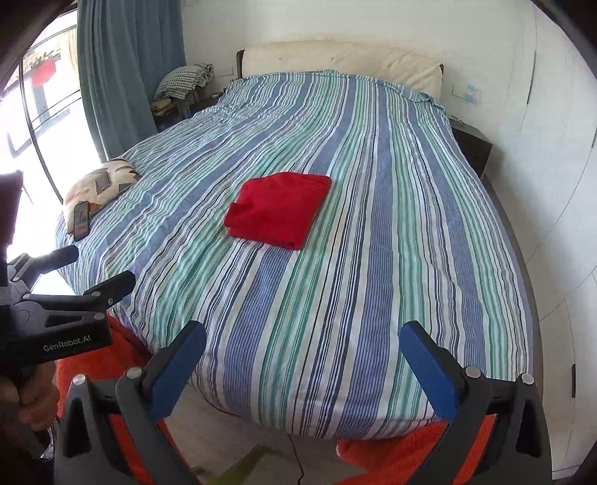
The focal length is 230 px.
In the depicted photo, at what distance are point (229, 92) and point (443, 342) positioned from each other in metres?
2.195

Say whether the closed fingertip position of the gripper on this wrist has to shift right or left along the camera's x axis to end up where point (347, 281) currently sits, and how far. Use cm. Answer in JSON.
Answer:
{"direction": "right", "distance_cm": 8.5}

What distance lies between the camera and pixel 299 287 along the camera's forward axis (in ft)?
1.348

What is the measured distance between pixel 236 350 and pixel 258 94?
1.693 metres

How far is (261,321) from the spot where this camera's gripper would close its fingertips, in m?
0.259

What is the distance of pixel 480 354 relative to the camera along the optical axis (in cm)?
29.6

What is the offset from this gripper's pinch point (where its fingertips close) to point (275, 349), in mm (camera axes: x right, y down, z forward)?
(-41, 106, 210)

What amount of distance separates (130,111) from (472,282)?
7.849 feet

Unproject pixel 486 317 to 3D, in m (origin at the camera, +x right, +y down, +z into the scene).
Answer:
(0.368, 0.118, 0.337)

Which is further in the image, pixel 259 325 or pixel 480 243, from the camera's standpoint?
pixel 480 243

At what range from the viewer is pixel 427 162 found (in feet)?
2.347

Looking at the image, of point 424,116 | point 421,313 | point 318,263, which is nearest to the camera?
point 421,313

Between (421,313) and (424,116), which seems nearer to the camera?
(421,313)

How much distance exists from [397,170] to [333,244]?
0.406 m

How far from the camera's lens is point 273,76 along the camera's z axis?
139.1 cm

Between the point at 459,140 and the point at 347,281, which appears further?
the point at 459,140

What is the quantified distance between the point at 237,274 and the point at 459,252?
0.488 metres

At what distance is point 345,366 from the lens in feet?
1.048

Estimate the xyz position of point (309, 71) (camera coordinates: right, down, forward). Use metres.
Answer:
(0.059, -1.416, 1.328)

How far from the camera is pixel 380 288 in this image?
406mm

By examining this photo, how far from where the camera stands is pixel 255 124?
1.022m

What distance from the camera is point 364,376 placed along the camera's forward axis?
309 mm

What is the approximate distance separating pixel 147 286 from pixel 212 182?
379mm

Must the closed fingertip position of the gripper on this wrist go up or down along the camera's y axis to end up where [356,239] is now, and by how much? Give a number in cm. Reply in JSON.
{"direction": "up", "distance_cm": 7.6}

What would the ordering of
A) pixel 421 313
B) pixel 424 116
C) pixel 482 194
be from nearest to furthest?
pixel 421 313
pixel 482 194
pixel 424 116

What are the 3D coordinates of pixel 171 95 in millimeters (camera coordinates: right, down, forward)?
(-1296, -1619, 1585)

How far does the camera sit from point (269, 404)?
1.046ft
